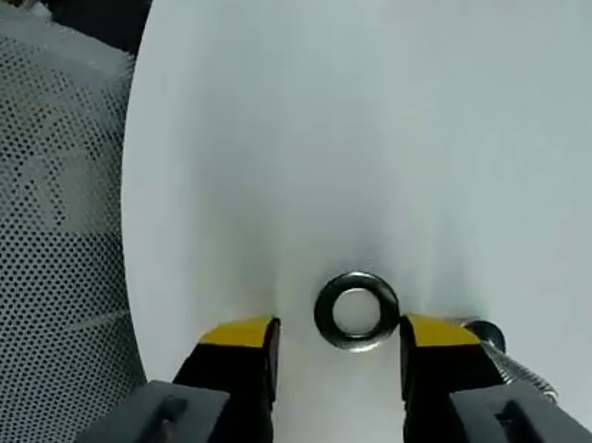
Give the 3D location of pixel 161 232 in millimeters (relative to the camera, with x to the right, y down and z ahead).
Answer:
(-67, 7, 141)

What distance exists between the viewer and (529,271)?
0.12m

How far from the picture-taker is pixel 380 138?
129 millimetres

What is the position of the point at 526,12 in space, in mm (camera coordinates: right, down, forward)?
(149, -133, 118)

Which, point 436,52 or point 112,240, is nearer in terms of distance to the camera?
point 436,52

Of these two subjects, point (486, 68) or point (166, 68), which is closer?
point (486, 68)

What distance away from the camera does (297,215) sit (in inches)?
5.22

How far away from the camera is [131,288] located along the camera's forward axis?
14.3cm

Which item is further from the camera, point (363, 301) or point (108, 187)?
point (108, 187)

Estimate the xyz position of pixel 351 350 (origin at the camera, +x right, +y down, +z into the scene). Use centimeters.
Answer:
(2.4, 5.9, 12.7)

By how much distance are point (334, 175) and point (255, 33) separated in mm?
90

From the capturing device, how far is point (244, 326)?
0.10m

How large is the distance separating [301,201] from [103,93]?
0.446 ft

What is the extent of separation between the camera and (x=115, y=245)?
0.17 m

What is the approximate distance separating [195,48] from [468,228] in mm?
171

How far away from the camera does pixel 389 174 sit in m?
0.13

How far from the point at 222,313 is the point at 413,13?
0.606 feet

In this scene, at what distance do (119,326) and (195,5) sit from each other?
0.21 metres

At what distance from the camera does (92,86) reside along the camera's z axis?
0.444 feet

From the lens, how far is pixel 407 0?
0.425 ft

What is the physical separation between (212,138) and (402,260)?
10.4cm
